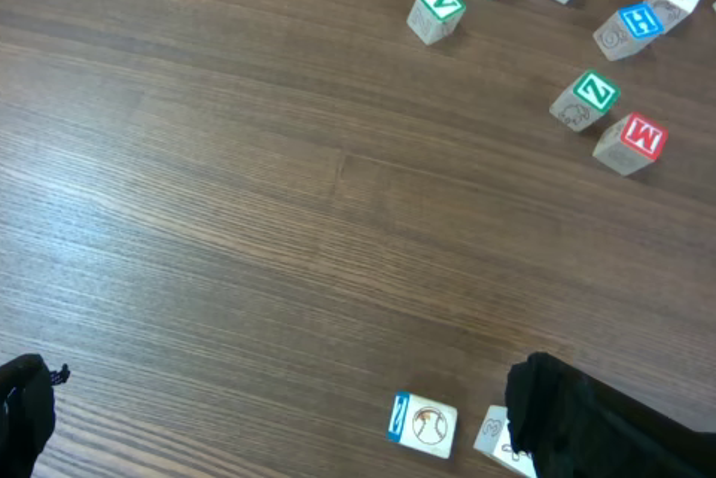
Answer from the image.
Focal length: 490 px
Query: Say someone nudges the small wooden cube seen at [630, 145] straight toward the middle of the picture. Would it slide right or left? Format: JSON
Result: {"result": "left"}
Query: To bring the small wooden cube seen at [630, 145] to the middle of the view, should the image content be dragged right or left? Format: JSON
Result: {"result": "left"}
